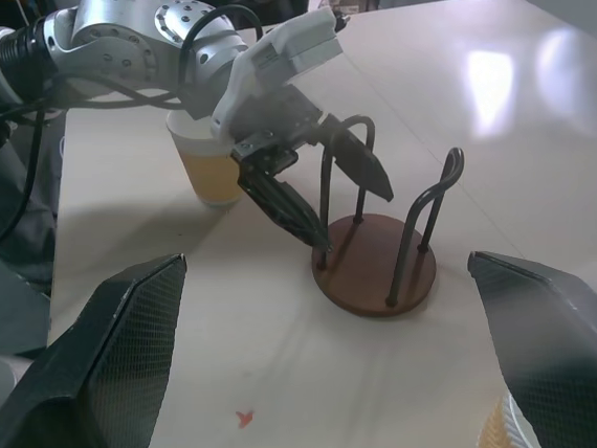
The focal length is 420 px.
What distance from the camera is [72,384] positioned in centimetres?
5.7

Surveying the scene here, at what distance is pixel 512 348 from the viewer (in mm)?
83

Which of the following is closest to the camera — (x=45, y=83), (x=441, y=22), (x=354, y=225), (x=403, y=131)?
(x=45, y=83)

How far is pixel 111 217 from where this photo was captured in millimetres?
396

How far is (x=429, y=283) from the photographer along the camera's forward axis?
13.20 inches

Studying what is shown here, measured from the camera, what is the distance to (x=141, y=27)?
27.7cm

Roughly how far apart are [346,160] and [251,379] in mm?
172

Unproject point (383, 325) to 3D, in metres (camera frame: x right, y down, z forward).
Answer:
(0.065, 0.078, 0.316)

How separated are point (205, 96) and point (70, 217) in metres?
0.20

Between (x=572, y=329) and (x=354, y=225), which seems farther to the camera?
(x=354, y=225)

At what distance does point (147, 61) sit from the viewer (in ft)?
0.94

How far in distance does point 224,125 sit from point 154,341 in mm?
208

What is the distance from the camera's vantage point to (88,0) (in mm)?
281

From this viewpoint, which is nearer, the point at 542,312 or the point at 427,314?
the point at 542,312

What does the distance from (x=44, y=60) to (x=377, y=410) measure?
33.4 centimetres

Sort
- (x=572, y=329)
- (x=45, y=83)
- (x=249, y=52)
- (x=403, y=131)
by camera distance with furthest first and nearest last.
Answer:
(x=403, y=131), (x=45, y=83), (x=249, y=52), (x=572, y=329)

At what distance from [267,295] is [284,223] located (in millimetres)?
96

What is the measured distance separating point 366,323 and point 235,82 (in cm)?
19.8

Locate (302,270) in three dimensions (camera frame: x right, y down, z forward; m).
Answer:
(0.003, 0.040, 0.351)

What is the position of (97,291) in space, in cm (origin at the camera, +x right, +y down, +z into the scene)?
(-3.7, 1.3, 7.6)

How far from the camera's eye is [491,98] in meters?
0.55

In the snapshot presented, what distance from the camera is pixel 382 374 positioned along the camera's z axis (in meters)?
0.29

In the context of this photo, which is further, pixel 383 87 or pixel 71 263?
pixel 383 87
